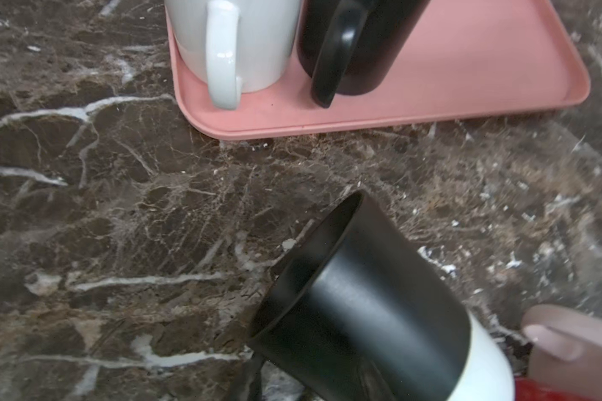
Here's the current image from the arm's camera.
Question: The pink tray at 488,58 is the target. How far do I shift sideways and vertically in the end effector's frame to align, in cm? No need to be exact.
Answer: 18 cm right; 9 cm up.

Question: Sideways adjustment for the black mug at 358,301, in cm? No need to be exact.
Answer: 2 cm right.

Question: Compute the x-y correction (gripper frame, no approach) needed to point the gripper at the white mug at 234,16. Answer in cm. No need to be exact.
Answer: 3 cm left; 11 cm up.

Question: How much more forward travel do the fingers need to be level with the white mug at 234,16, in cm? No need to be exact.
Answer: 11 cm.

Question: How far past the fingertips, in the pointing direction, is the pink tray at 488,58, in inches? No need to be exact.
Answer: 10 in.

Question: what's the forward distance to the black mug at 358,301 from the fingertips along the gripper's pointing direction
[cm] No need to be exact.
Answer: 2 cm.

